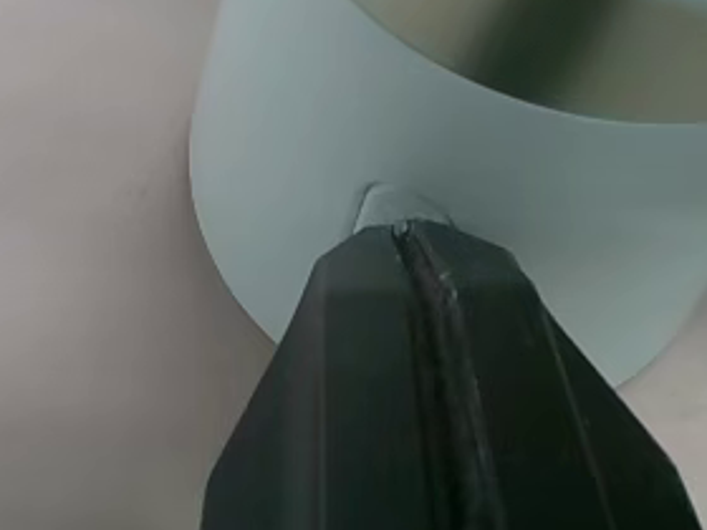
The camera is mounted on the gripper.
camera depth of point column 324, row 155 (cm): 10.1
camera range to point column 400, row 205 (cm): 9.8
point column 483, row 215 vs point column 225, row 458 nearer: point column 225, row 458
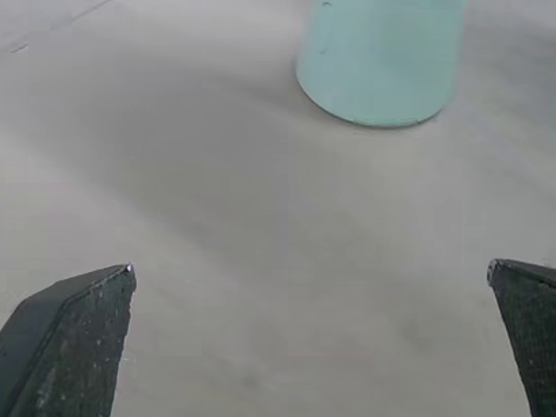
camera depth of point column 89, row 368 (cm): 7.6
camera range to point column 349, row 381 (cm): 16.3
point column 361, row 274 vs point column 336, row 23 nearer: point column 361, row 274
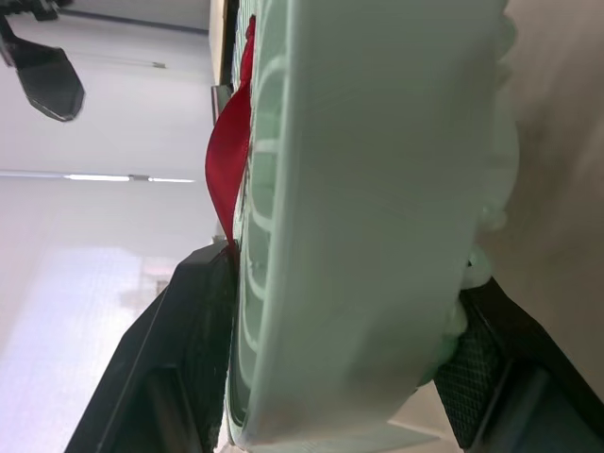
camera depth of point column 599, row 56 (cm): 9.2
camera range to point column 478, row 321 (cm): 6.4
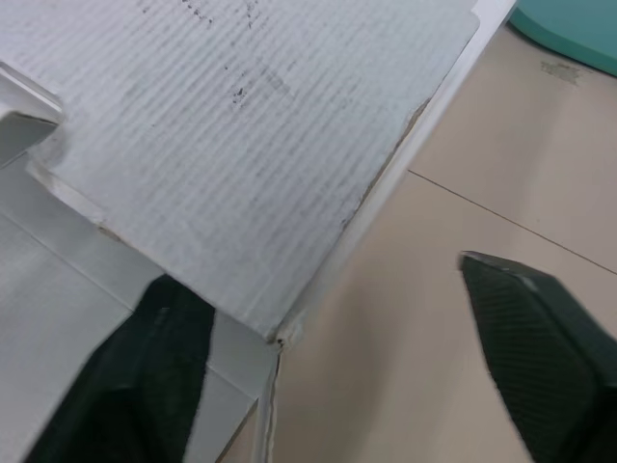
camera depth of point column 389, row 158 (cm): 7.9
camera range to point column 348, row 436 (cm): 13.0
